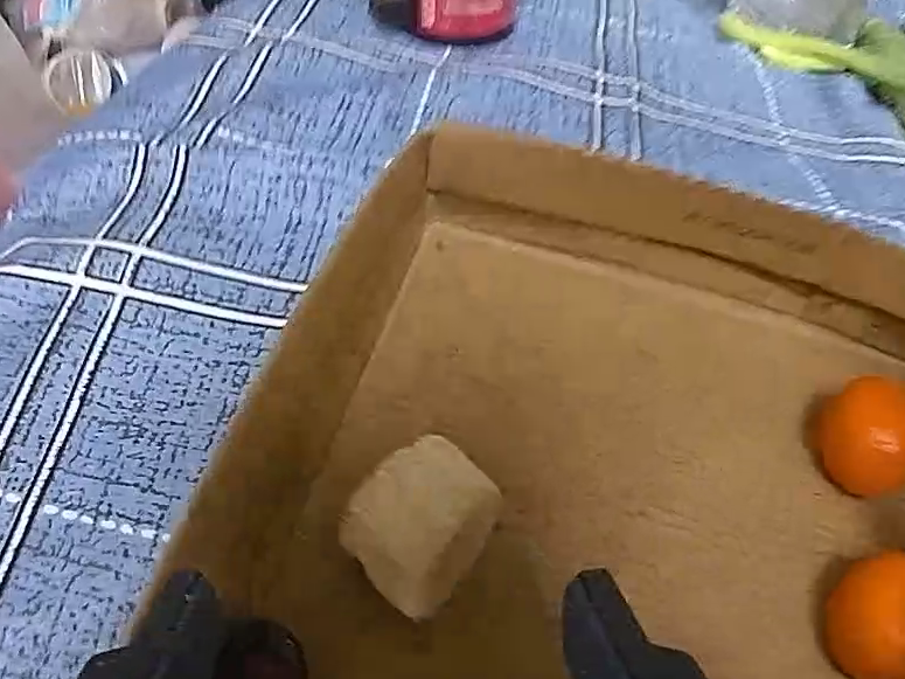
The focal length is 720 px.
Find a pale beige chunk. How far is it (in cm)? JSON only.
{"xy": [419, 526], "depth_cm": 13.9}
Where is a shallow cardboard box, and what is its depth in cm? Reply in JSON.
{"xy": [697, 226], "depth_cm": 19.4}
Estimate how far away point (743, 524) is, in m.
0.166
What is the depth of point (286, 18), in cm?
30.1
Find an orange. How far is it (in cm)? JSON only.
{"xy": [871, 435], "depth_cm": 15.4}
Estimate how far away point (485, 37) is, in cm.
29.8
